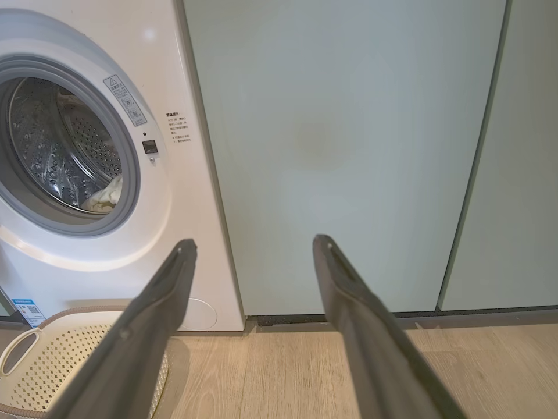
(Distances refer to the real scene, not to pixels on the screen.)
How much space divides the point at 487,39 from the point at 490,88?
2.60 inches

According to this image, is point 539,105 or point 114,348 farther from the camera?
point 539,105

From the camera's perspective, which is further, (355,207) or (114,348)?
(355,207)

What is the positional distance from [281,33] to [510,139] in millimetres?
371

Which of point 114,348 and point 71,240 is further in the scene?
point 71,240

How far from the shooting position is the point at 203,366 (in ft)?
2.028

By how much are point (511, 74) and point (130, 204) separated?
2.069 feet

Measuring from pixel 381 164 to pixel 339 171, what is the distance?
6.5 cm

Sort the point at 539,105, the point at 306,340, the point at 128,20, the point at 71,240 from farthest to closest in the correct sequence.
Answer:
the point at 306,340 → the point at 71,240 → the point at 539,105 → the point at 128,20

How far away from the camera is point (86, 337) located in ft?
2.008

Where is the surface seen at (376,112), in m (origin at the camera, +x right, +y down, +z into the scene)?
(0.139, -0.140, 0.418)

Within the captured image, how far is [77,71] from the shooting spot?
1.299ft

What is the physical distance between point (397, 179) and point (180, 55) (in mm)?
374

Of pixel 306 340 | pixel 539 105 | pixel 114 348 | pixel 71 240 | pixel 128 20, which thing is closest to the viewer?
pixel 114 348

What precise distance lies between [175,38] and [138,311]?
15.72 inches

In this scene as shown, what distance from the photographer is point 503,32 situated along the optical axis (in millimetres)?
371

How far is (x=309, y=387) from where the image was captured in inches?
22.50

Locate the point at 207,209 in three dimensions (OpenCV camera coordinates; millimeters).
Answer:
(-129, 1, 494)

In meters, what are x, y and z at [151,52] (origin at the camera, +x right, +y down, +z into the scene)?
(-0.174, -0.216, 0.369)

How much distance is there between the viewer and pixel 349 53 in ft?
1.244

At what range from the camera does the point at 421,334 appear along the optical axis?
67.5cm

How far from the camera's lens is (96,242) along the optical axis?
22.04 inches

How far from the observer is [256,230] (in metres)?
0.517
